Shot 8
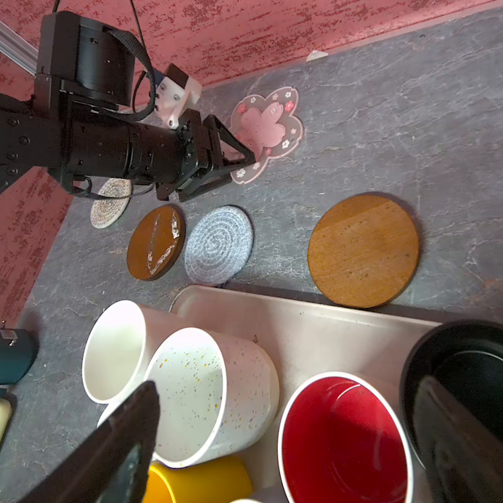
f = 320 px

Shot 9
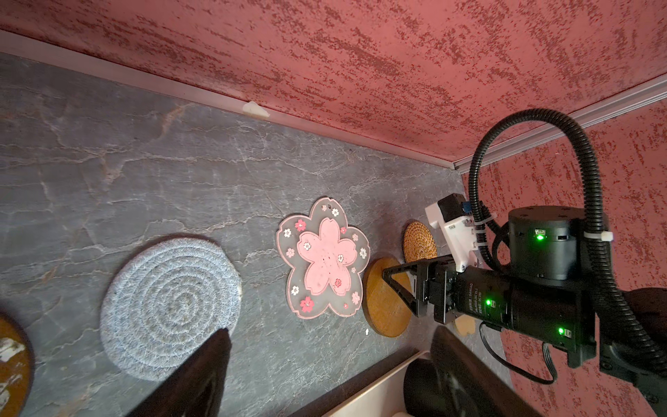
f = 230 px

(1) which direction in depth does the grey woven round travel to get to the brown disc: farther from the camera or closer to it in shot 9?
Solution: Farther.
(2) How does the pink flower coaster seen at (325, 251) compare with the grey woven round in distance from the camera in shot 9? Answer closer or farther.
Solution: Farther.
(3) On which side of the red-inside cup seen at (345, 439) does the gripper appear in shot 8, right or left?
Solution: Left.
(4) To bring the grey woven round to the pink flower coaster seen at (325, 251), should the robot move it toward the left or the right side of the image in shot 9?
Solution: Right.
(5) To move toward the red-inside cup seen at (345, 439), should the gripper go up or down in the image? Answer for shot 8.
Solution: Down.
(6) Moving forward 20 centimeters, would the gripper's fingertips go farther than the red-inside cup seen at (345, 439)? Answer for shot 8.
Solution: Yes.
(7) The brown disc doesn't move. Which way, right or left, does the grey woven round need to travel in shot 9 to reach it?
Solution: Right.
